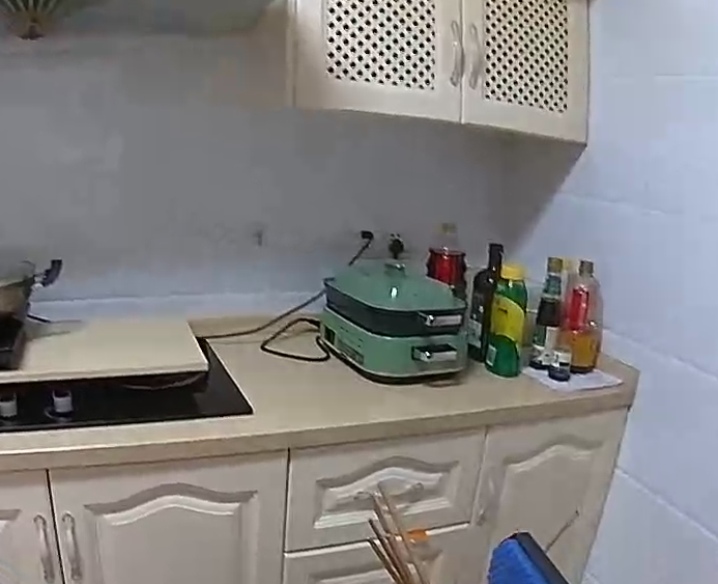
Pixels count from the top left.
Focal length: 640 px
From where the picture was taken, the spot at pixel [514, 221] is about 1.7m away.
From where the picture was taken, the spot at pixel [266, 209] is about 1.5m away.
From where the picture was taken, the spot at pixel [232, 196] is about 1.5m away.
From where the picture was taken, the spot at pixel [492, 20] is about 1.3m away.
